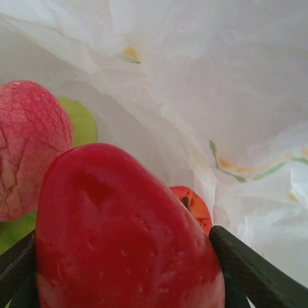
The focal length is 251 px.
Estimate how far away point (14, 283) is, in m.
0.069
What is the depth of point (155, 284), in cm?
6.9
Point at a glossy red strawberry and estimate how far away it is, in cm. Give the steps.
Location: (122, 224)
Edges: (36, 225), (199, 225)
Apparent span = 199 - 36 = 163 px
True span ≈ 5.3 cm
Depth = focal length · true span / apparent span = 251 · 5.3 / 163 = 8.2 cm
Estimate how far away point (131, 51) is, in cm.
28.6
